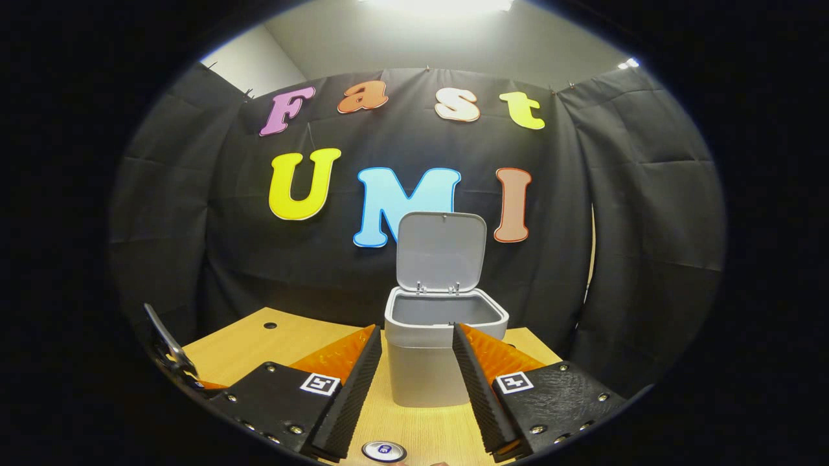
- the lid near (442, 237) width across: 192 mm
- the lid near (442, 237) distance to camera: 431 mm
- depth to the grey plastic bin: 454 mm
